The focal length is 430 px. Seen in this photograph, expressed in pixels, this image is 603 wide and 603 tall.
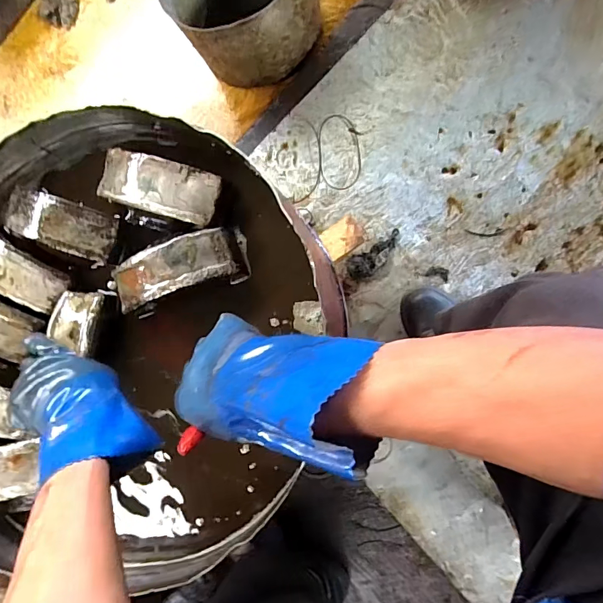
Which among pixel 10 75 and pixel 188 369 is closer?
pixel 188 369

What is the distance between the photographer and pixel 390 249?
31.25 inches

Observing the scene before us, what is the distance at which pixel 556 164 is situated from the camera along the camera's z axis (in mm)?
776

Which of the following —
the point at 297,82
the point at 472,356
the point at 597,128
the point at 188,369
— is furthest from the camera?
the point at 297,82

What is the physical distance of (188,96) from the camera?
969mm

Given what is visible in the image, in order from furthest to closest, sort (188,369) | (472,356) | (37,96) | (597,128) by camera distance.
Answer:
1. (37,96)
2. (597,128)
3. (188,369)
4. (472,356)

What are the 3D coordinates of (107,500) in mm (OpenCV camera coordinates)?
(-172, 176, 378)

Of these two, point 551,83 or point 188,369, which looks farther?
point 551,83

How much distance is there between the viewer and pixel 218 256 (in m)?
0.491

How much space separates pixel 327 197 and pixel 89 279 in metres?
0.465

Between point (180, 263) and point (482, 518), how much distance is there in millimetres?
690

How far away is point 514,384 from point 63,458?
38.8 cm

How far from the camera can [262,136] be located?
2.838ft

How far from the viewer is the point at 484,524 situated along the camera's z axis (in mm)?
764

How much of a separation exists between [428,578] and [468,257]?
587mm

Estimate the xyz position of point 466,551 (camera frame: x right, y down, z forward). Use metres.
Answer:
(0.296, 0.447, 0.765)

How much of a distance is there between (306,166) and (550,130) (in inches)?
17.67

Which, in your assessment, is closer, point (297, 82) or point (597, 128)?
point (597, 128)

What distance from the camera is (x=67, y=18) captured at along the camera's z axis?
40.32 inches

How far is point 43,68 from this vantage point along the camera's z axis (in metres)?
1.035

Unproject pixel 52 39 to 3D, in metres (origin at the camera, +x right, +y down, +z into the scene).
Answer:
(-0.602, -0.631, 1.031)

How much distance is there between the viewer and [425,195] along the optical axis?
80.9 cm

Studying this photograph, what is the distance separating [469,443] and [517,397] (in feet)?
0.138
